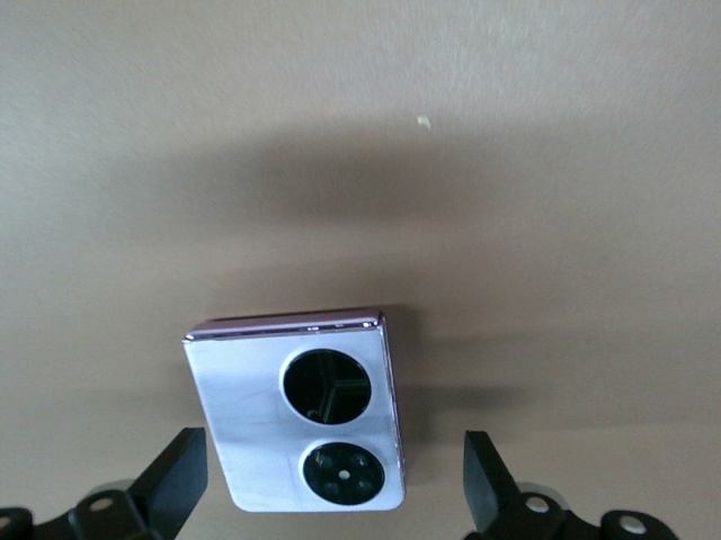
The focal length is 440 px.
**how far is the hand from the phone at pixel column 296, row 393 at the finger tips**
2.8 centimeters

